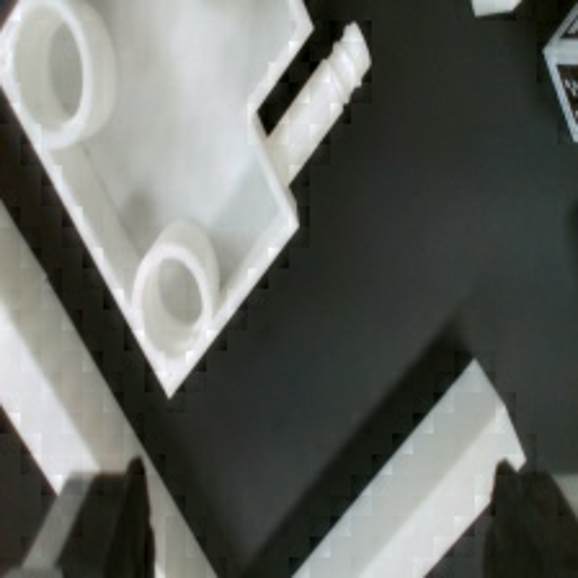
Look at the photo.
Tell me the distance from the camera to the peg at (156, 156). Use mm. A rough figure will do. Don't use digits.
One hundred eighty-nine millimetres.
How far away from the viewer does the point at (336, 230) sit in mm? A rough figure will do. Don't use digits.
One hundred ninety-nine millimetres.
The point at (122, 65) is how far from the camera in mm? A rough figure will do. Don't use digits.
One hundred eighty-two millimetres.
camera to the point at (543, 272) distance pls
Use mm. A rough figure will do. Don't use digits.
Two hundred five millimetres.
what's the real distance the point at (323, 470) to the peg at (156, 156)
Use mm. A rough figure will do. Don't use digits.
One hundred twenty-five millimetres.
